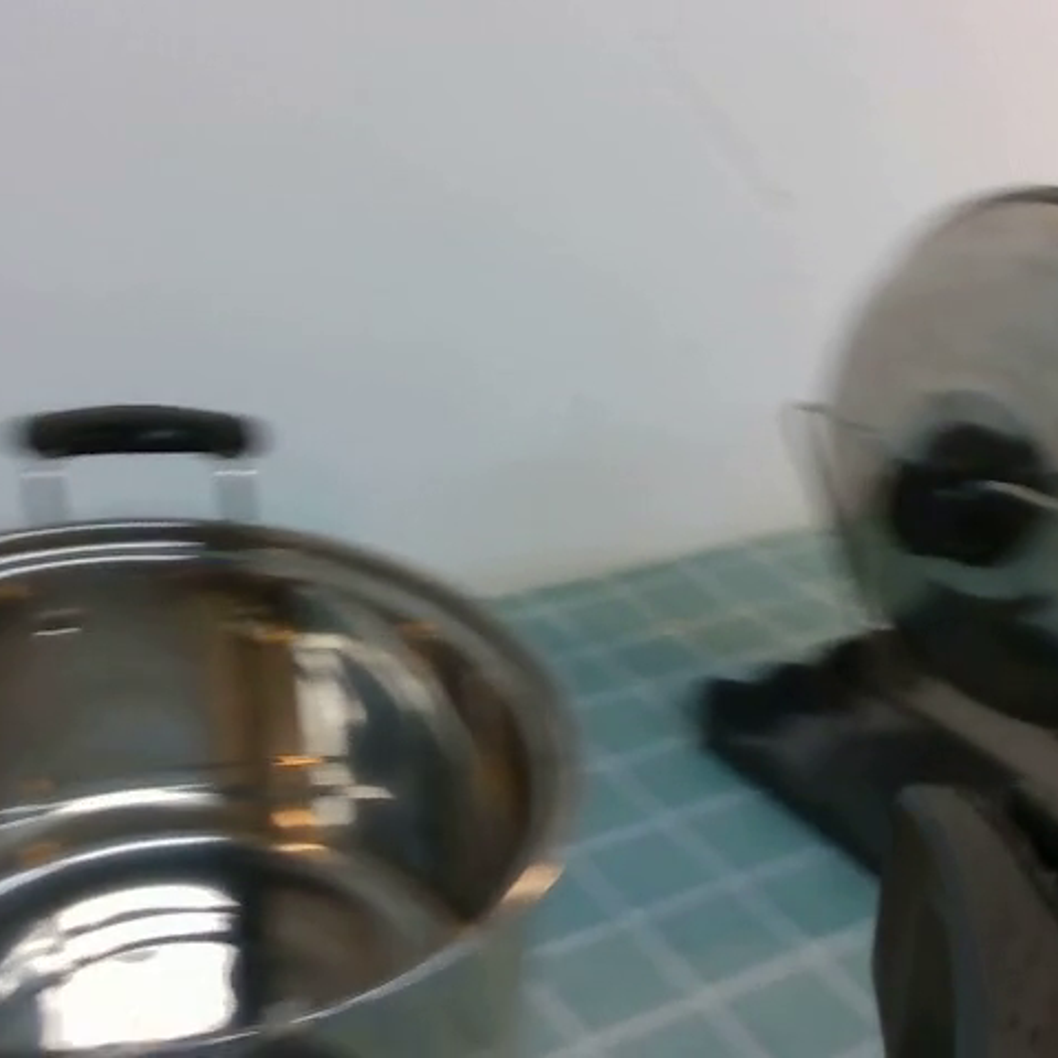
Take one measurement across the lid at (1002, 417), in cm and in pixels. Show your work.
Real size ≈ 21.5 cm
Endpoints: (980, 699), (1020, 192)
Size in pixels = √((1020 - 980)² + (699 - 192)²) = 509 px
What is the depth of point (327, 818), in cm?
48.0
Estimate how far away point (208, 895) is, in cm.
47.4
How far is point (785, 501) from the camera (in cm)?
77.7
